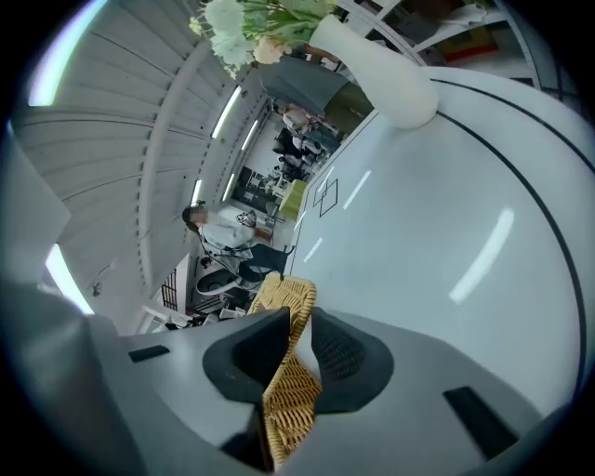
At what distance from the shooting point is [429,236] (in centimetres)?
11.4

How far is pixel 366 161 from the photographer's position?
25.5cm

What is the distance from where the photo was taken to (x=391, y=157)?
198 mm

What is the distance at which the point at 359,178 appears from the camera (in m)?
0.26

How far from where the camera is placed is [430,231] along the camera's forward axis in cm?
11.5

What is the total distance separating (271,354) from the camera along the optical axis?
0.07 meters

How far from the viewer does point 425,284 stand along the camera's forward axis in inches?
4.02

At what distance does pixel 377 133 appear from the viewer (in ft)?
0.83

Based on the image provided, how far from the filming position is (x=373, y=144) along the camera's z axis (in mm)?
257
